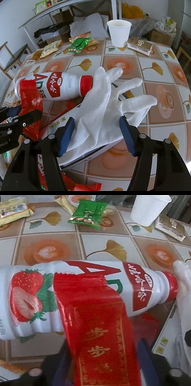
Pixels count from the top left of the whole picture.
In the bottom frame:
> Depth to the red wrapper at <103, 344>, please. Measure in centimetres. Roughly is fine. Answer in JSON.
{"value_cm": 11}
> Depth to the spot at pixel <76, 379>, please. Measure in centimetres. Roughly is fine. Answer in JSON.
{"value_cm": 9}
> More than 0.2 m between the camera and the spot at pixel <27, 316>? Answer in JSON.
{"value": false}
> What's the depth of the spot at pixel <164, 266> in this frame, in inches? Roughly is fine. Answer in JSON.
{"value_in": 10}
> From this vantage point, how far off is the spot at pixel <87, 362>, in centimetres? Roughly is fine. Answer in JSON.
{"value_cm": 10}
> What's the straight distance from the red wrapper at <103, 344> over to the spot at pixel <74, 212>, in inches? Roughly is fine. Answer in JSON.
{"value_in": 9}
